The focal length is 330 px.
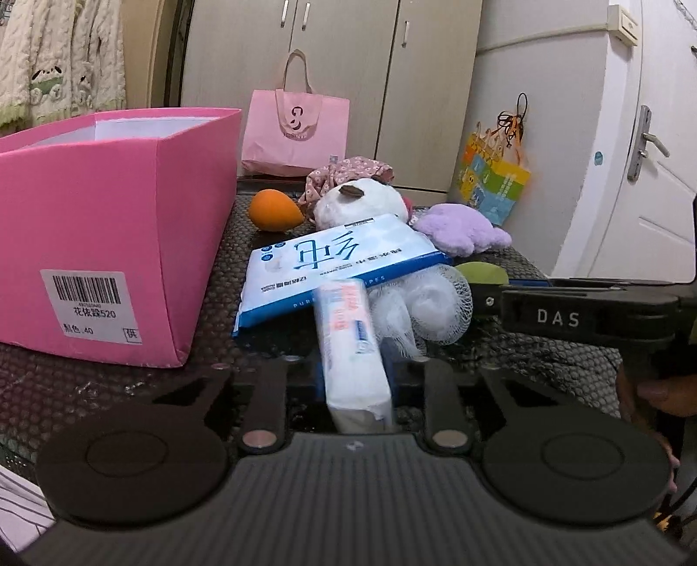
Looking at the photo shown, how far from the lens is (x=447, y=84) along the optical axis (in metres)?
1.05

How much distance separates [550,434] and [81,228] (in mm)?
162

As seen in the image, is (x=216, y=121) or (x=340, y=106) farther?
(x=340, y=106)

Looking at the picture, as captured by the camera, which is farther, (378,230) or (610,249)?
(610,249)

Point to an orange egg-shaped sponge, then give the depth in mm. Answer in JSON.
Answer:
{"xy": [275, 209], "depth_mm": 286}

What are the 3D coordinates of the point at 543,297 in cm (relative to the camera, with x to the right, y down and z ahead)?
(8.2, 1.2, 12.1)

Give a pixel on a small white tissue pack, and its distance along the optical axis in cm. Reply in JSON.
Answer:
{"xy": [349, 344], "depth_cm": 11.9}

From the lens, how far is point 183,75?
82.5 centimetres

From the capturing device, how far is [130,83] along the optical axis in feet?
2.77

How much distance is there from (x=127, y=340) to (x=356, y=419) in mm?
111

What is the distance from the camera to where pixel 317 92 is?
0.97 m

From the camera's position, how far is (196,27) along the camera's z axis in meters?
0.75

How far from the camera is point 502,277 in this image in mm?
213

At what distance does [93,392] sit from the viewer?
111 millimetres

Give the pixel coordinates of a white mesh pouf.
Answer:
(427, 305)

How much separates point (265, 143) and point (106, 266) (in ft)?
2.92

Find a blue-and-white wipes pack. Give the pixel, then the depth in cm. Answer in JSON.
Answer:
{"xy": [331, 261], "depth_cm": 18.9}

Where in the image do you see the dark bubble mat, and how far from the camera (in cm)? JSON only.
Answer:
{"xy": [109, 392], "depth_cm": 11.5}

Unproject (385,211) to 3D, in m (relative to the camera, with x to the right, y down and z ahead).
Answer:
(0.026, -0.045, 0.248)

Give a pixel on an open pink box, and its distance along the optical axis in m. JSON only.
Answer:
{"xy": [109, 218], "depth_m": 0.096}

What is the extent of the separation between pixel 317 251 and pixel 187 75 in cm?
102.4

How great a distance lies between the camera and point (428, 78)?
3.353ft

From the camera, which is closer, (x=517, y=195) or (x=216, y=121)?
(x=216, y=121)
